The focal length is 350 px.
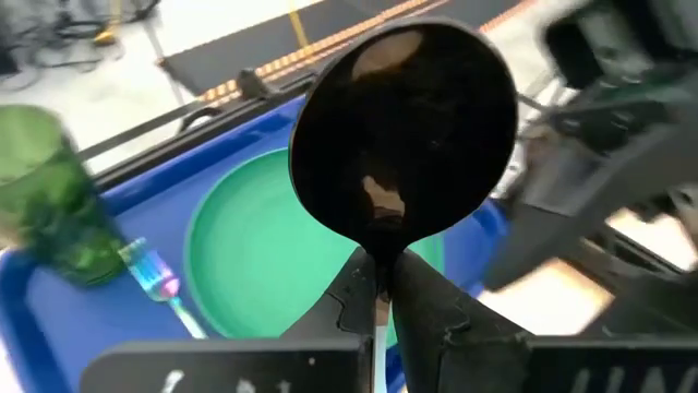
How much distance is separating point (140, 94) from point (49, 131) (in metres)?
2.034

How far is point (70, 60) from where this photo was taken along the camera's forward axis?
2.099m

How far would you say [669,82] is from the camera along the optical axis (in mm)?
109

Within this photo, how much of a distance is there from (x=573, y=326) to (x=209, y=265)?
365mm

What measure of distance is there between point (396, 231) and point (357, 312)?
1.65 inches

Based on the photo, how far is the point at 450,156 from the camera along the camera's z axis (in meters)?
0.096

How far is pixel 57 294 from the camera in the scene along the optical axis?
13.21 inches

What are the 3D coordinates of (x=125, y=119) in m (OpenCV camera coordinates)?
(-1.185, -0.424, 1.836)

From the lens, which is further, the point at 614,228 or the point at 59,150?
the point at 614,228

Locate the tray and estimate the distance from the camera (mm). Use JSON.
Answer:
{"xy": [65, 317], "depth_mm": 323}

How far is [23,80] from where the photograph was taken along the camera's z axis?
1952 millimetres

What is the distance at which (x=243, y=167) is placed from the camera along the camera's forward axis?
0.398m

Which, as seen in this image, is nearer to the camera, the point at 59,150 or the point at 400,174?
the point at 400,174

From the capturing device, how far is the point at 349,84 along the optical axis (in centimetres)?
8.6

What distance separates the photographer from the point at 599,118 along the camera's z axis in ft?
0.404

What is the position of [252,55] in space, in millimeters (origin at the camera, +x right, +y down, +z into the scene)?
(-617, -900, 2181)

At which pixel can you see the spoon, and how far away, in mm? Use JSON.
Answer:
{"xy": [404, 131], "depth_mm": 94}

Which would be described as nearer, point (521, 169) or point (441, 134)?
point (441, 134)

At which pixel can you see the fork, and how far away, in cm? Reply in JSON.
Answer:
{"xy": [158, 286], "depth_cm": 34.5}
